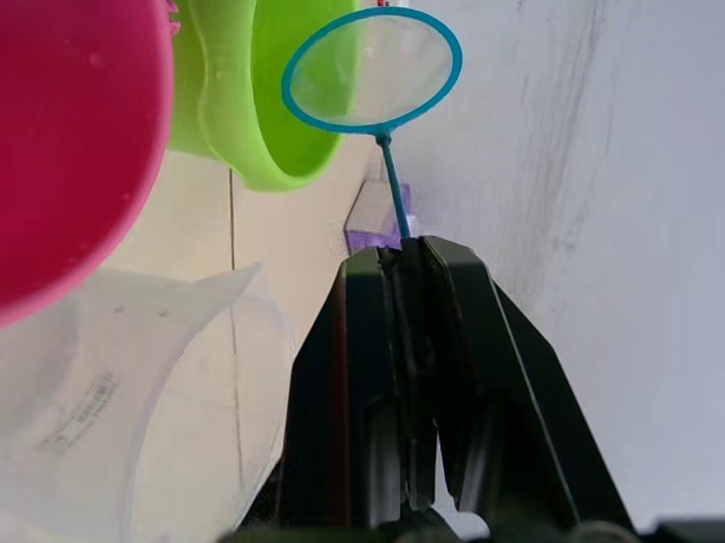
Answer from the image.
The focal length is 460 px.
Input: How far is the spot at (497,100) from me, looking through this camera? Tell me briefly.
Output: The depth is 65.9 centimetres.
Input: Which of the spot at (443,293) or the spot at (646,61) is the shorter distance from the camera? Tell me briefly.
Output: The spot at (443,293) is nearer the lens.
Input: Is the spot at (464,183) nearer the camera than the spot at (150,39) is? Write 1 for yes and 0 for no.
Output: 0
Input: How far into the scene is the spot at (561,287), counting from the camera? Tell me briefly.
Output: Looks like 70.8 centimetres.
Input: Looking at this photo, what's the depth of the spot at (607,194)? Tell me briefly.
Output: Close to 64.9 centimetres.
